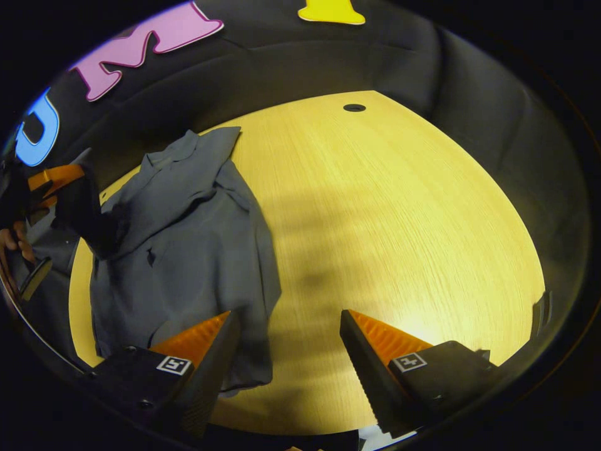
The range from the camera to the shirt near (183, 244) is 253 mm.
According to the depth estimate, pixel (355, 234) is 231 mm from the camera.
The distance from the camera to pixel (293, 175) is 306 mm.
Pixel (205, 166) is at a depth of 339 mm.
